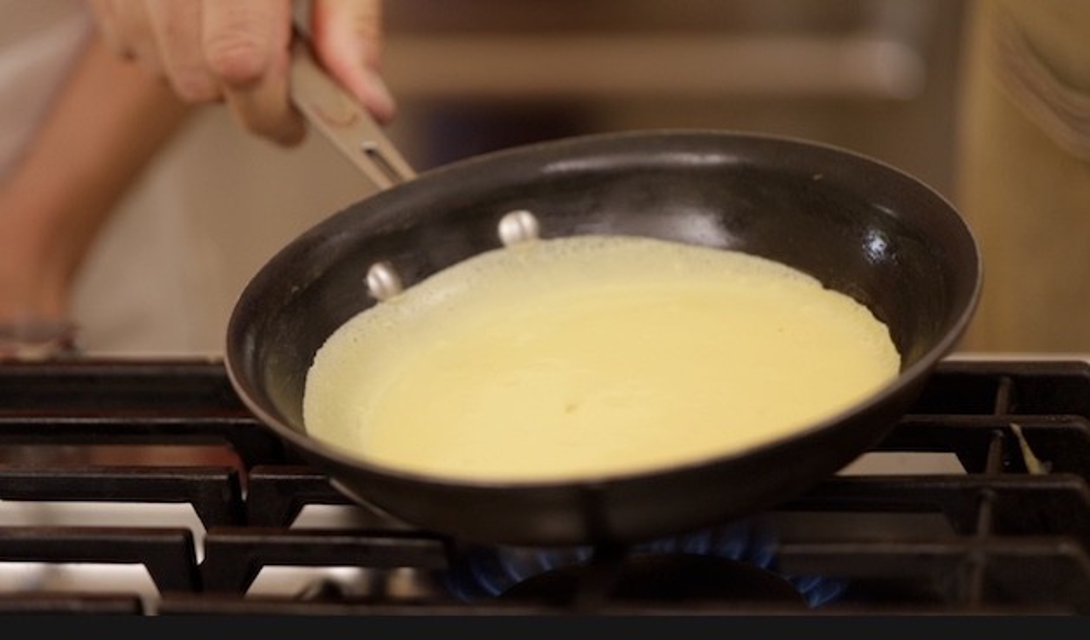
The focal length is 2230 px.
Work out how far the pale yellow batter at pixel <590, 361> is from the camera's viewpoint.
I'd say 74.9 centimetres.
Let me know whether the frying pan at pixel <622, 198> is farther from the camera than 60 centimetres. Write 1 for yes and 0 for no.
1
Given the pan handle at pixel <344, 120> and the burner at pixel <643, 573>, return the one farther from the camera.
The pan handle is more distant.
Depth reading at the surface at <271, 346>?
It's about 73.3 centimetres away.
